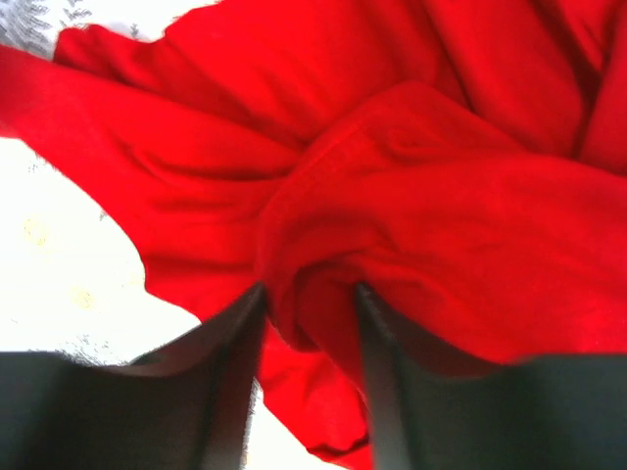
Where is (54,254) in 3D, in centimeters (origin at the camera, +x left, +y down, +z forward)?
(14.6, 0.8, 21.5)

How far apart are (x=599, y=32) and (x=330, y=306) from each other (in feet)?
0.40

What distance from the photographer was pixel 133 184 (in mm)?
169

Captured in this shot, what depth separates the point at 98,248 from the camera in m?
0.21

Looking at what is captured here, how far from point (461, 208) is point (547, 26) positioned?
0.207ft

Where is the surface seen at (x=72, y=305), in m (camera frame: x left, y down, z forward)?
(0.143, 0.039, 0.227)

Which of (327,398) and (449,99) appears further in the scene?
(327,398)

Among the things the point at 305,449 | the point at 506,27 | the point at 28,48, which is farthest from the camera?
the point at 305,449

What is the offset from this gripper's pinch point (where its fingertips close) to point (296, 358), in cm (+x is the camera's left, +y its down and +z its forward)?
(0.8, 4.3, 5.0)

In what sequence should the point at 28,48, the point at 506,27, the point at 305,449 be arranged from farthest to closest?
the point at 305,449, the point at 28,48, the point at 506,27

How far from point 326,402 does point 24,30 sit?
0.23 m

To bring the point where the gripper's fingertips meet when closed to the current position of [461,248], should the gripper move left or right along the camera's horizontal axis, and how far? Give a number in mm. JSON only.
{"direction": "right", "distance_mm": 53}

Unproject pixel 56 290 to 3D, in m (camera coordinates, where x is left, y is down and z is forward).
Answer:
(0.152, 0.030, 0.225)

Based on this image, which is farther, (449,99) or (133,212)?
(133,212)

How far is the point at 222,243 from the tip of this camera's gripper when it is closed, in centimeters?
5.0

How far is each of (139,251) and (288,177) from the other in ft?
0.33

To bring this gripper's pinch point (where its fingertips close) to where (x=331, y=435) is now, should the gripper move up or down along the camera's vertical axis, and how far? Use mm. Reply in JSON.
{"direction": "down", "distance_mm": 87}

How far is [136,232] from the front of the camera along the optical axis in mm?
189

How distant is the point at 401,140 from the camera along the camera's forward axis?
0.437 ft

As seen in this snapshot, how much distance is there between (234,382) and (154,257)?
0.12m

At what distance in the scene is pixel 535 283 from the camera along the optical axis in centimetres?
13.1

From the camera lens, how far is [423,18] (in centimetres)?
13.1

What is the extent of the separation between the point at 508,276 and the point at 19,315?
0.28 m

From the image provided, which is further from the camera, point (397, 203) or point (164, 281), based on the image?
point (164, 281)

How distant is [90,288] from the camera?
219 mm

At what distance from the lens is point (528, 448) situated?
1.33 inches

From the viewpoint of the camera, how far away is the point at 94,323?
0.23 meters
